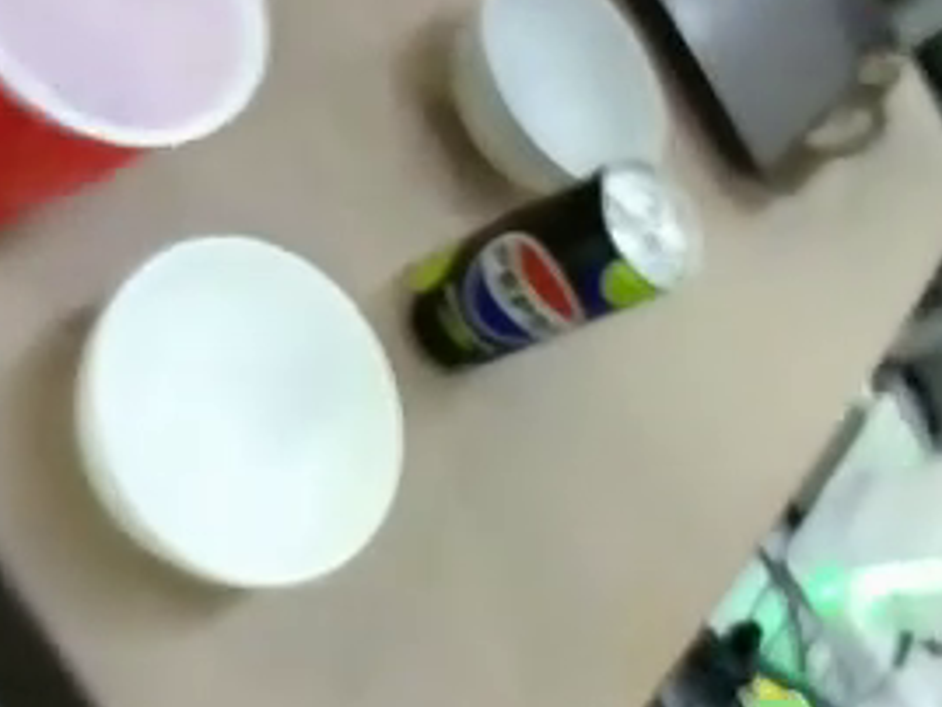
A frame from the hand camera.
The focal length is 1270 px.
approx. length of the can seen at 586,253: 12 centimetres
3D dist the white bowl seen at 236,390 to the red cup seen at 96,33: 12 centimetres
the can seen at 586,253_width: 5 centimetres
the white bowl seen at 236,390 z distance from camera: 40 centimetres
the can seen at 586,253 distance from lens: 43 centimetres
